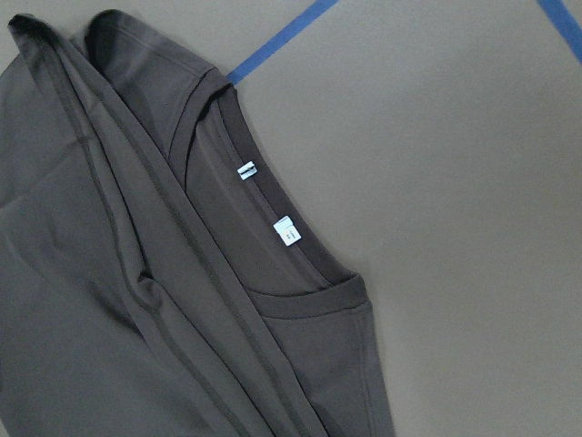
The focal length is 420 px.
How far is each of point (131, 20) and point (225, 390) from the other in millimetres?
303

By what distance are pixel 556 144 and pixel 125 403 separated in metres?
0.380

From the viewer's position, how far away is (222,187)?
32.2 cm

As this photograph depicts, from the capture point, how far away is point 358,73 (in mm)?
282

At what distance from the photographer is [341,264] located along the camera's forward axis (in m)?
0.293

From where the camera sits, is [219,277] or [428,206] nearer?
[428,206]

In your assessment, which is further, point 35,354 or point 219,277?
point 35,354

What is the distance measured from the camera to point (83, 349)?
1.247ft

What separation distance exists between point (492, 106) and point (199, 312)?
0.832 feet

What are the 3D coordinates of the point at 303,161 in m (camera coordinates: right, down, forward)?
(0.008, -0.039, 0.299)

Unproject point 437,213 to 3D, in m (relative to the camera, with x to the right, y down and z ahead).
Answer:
(0.093, -0.002, 0.269)

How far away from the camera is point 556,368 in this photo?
0.250m

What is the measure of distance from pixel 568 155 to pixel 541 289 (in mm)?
80

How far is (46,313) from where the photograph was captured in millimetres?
394

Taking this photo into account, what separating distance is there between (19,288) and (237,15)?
1.067 feet

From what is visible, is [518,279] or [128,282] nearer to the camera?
[518,279]

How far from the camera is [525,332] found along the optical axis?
255 mm

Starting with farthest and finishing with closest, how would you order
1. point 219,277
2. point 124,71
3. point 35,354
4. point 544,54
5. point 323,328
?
point 35,354, point 124,71, point 219,277, point 323,328, point 544,54

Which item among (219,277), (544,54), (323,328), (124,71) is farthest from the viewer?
(124,71)

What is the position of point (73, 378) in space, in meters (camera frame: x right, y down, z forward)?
(-0.202, 0.148, 0.386)

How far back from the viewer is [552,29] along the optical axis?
9.50 inches

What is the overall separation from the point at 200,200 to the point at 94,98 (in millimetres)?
135

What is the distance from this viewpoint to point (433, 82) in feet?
0.871
